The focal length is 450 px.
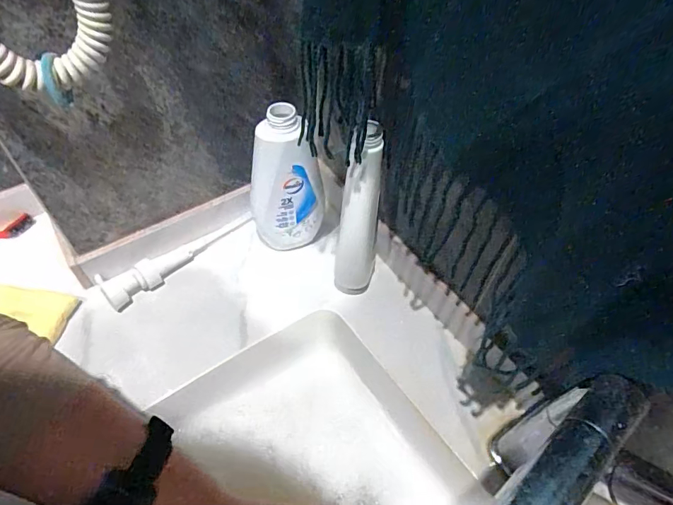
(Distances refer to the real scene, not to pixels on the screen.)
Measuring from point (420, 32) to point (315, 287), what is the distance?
1.153ft

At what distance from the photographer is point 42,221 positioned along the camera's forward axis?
0.612 metres

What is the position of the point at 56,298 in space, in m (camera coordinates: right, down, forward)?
(-0.334, 0.055, 0.533)

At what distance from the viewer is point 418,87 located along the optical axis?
358 millimetres

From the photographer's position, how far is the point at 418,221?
1.696 feet

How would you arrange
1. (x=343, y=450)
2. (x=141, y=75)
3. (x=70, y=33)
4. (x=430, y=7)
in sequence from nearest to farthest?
(x=430, y=7) → (x=70, y=33) → (x=141, y=75) → (x=343, y=450)

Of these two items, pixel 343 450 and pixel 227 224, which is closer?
pixel 343 450

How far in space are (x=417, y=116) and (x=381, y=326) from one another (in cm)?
25.8

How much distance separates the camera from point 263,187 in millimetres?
520

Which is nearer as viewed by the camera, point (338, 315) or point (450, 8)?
point (450, 8)

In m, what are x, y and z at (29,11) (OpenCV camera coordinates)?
(-0.237, -0.186, 0.345)

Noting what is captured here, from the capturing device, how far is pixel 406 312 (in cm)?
55.3

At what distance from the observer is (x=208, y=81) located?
475 mm

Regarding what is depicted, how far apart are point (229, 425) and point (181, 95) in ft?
1.204

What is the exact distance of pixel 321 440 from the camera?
1.666ft

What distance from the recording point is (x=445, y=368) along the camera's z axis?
511mm

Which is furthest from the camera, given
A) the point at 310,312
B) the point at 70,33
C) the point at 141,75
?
the point at 310,312

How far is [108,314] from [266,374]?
20.4cm

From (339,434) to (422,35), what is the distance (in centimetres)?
41.4

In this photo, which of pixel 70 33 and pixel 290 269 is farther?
pixel 290 269

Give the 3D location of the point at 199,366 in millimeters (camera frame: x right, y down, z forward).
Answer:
(-156, 129, 508)

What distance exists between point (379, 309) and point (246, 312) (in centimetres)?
16.4

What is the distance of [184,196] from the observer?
1.822 ft
